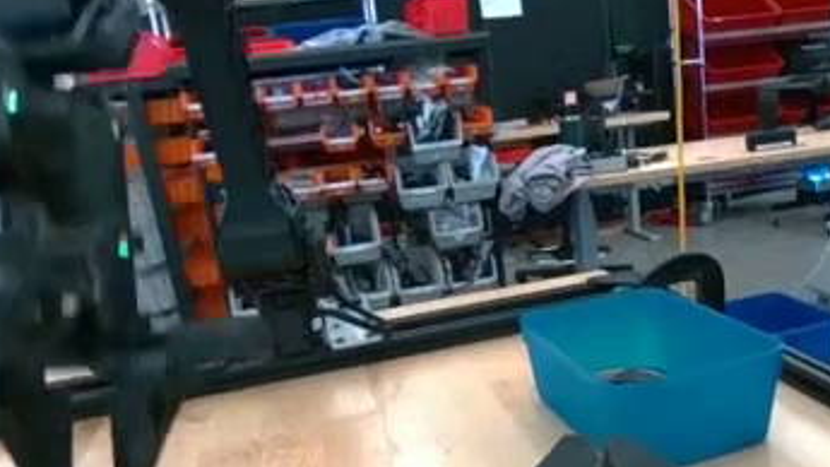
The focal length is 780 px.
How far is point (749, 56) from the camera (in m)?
3.621
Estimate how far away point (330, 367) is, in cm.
74.4
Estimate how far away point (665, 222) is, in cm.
467.6
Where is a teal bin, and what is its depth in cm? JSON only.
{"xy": [660, 395], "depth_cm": 47.3}
